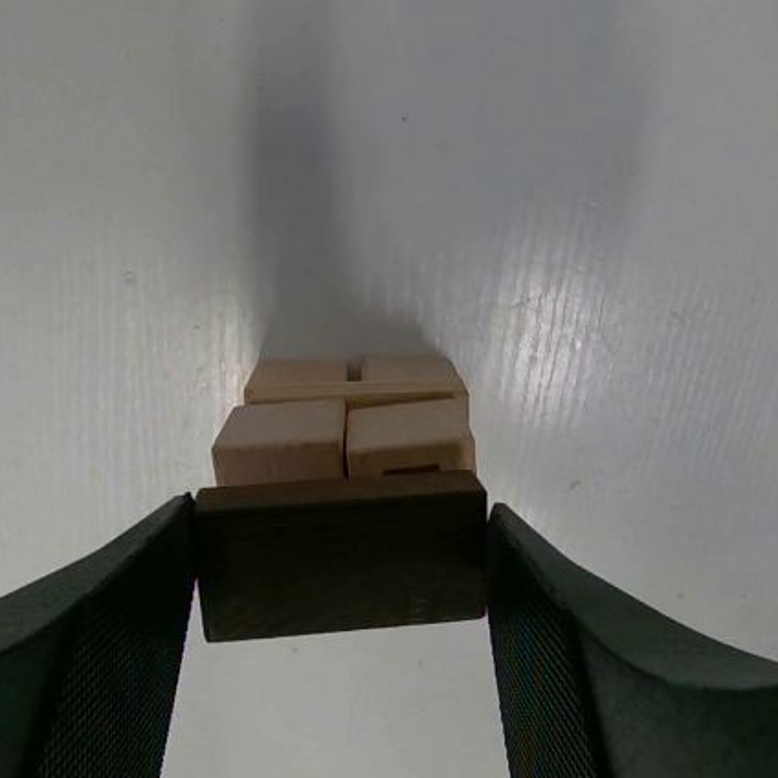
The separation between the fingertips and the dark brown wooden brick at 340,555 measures 0.8 cm.
